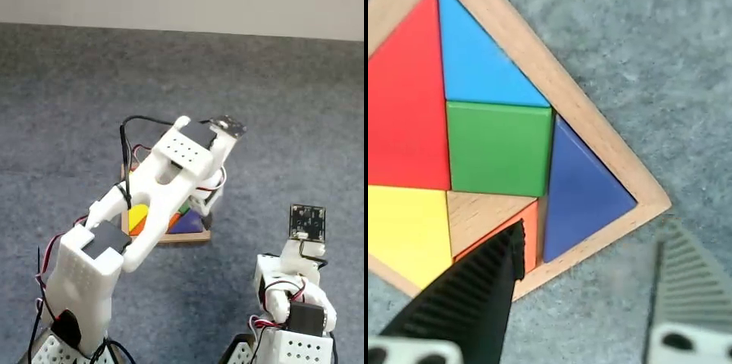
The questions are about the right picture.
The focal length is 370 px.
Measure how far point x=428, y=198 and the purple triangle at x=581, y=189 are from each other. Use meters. 0.06
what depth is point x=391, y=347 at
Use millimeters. 73
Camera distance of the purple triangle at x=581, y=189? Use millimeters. 140
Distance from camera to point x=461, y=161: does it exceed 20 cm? no
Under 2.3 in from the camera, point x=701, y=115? no
